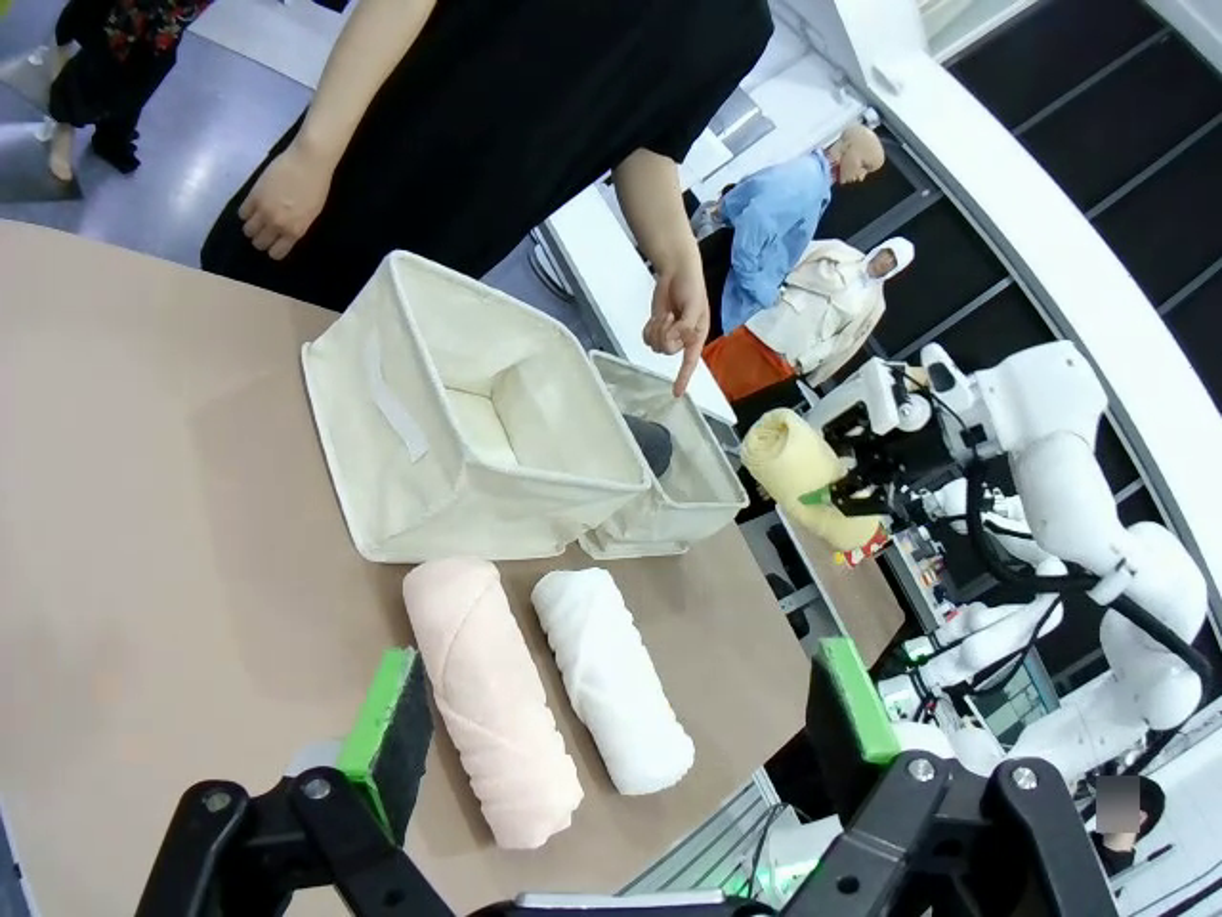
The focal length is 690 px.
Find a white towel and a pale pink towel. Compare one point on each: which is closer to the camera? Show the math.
White towel: pixel (613, 686), depth: about 57.5 cm
Pale pink towel: pixel (482, 669), depth: about 45.9 cm
Comparison: 45.9 < 57.5
Closer to the camera: pale pink towel
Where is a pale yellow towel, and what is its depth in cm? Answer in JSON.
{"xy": [791, 459], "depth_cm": 67.9}
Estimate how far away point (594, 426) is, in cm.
72.7
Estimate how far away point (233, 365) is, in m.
0.49
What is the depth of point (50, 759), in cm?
23.8
